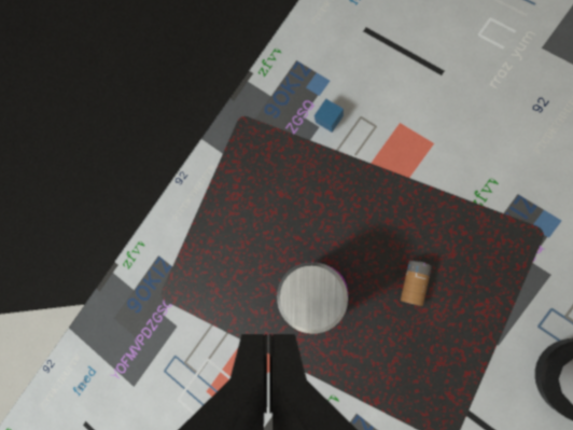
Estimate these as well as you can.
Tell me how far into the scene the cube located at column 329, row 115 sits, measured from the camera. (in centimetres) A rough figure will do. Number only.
56
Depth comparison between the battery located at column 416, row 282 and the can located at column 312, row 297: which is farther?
battery
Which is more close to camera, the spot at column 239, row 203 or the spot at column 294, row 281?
spot at column 294, row 281
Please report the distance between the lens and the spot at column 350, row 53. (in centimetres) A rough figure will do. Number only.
60
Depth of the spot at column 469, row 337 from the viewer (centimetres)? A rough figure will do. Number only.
53
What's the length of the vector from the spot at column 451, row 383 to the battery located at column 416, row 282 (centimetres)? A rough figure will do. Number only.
13
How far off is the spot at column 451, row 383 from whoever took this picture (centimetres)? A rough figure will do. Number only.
52
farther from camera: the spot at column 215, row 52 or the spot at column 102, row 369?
spot at column 215, row 52
